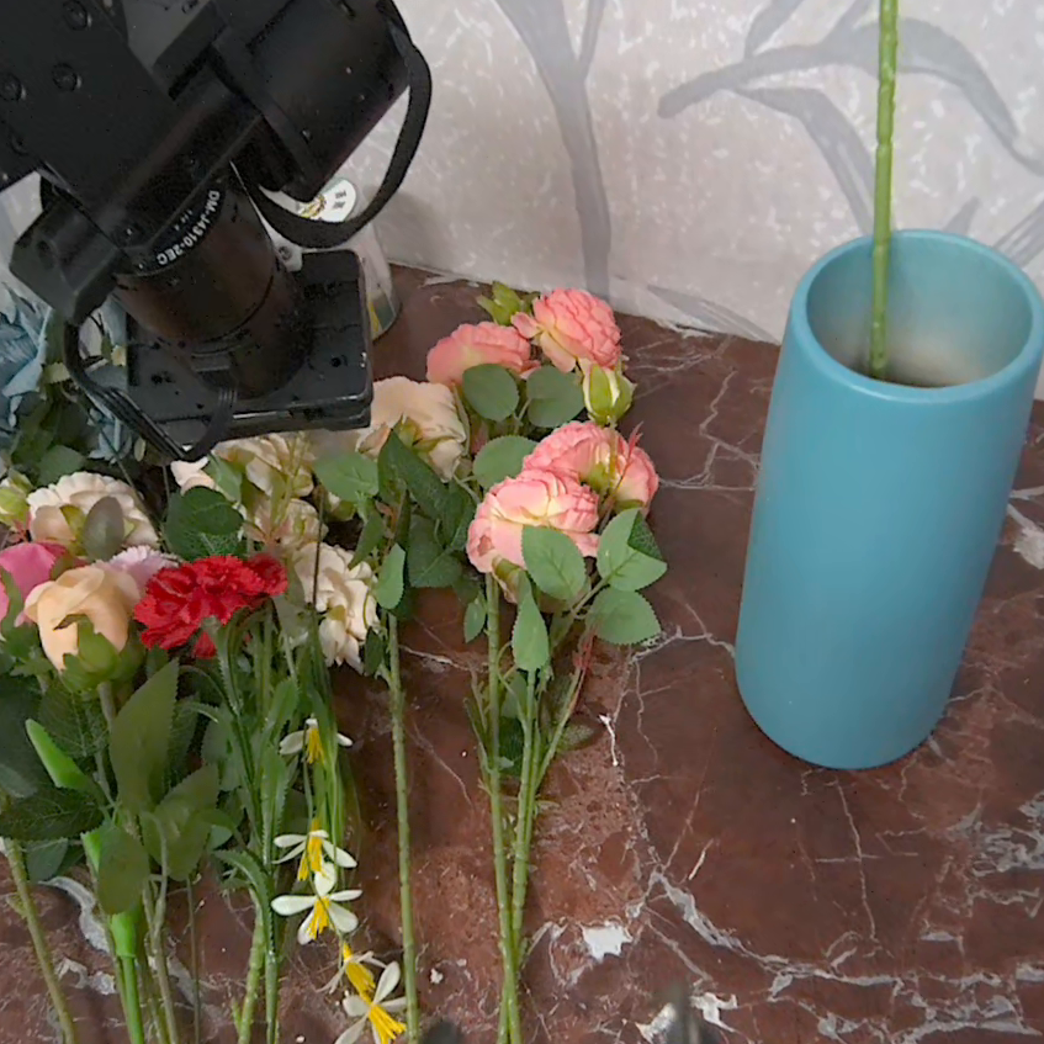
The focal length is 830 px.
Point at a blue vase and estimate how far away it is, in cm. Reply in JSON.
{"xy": [885, 467], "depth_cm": 24.6}
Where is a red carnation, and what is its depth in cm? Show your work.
Location: (203, 591)
Endpoints: (150, 645), (246, 558)
Apparent span = √((246 − 150)² + (645 − 558)²) = 130 px
Actual span ≈ 6.1 cm
Distance = focal length × actual span / apparent span = 830 × 6.1 / 130 = 38.9 cm
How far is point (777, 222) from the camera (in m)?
0.524
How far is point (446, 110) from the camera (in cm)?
58.4
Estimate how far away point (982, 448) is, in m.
0.241
